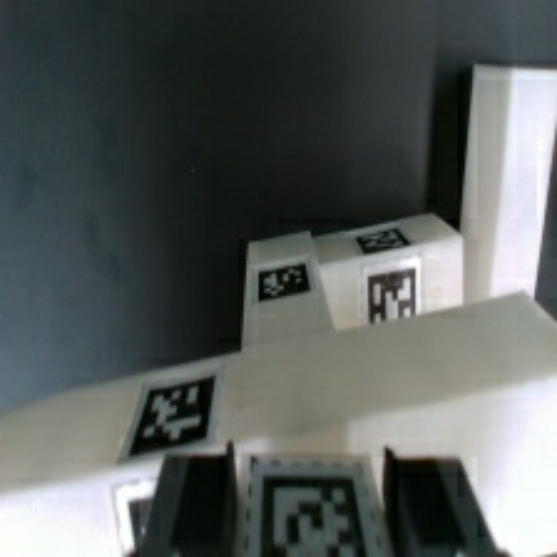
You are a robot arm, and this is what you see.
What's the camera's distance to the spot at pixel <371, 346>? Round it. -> Maybe 11 centimeters.
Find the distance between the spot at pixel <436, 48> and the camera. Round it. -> Looks like 18 centimeters.
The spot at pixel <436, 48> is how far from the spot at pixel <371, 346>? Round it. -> ~11 centimeters
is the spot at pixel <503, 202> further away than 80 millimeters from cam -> yes
